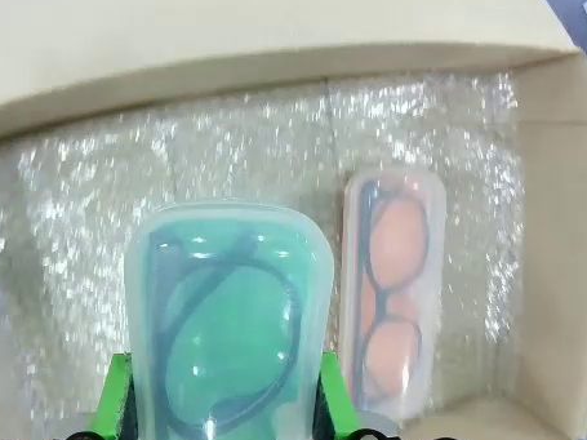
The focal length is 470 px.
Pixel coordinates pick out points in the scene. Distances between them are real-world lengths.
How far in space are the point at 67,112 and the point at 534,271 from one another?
301mm

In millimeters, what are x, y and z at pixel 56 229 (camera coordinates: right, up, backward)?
(-132, -3, -238)

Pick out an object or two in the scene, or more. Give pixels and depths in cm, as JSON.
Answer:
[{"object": "pink case", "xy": [394, 285], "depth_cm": 27.5}, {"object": "box", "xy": [232, 20], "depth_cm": 17.4}, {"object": "bubble wrap", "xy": [52, 241], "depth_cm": 23.8}, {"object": "mint case", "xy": [230, 329], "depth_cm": 12.4}]

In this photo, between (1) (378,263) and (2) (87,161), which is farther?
(1) (378,263)

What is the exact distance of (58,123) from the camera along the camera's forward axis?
225mm

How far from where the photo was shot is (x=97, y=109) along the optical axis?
215mm

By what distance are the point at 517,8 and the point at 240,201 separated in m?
0.190

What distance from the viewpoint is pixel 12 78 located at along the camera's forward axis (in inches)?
5.98

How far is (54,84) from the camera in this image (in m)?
0.157

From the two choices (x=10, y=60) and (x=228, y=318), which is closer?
(x=228, y=318)

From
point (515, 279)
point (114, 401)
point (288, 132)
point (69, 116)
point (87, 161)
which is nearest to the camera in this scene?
point (114, 401)

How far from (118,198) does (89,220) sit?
0.067ft

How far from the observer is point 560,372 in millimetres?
269

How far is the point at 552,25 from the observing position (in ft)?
0.713

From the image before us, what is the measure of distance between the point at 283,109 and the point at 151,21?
107mm

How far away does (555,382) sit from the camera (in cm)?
27.3

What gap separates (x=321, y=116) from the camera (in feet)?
0.881

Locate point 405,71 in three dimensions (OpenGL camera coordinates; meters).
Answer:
(0.066, 0.087, -0.260)
